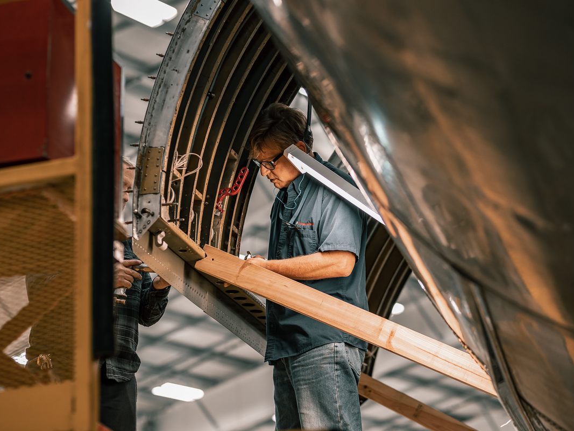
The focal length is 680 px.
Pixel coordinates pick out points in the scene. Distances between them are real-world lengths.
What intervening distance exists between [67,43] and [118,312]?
267cm

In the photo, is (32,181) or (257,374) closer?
(32,181)

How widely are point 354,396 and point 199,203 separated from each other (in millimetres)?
2524

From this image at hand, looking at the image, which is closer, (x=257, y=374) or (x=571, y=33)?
(x=571, y=33)

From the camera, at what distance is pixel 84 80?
2072mm

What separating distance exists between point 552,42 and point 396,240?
1130 millimetres

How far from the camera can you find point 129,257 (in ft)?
17.4

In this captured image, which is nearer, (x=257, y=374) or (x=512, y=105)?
(x=512, y=105)

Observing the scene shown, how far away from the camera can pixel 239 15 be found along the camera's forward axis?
5834mm

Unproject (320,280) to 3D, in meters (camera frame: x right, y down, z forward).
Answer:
(0.21, 0.42, 4.36)

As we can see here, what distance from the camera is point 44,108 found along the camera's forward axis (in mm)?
2299

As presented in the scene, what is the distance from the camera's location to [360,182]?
219 cm

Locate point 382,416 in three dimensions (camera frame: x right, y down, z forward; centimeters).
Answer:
(322, 673, 2276)

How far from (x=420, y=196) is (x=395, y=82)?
36 centimetres

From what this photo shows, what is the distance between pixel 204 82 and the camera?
18.8ft

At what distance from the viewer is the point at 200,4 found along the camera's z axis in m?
5.34

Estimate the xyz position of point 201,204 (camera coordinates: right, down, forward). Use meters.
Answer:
(-0.74, -0.10, 5.85)

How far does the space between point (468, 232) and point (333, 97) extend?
48cm

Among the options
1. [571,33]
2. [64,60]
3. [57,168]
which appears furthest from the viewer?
[64,60]

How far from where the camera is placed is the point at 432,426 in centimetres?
757

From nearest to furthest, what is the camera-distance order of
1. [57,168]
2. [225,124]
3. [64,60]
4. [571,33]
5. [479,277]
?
[571,33] < [479,277] < [57,168] < [64,60] < [225,124]

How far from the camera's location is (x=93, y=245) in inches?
72.7

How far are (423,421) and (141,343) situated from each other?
13845mm
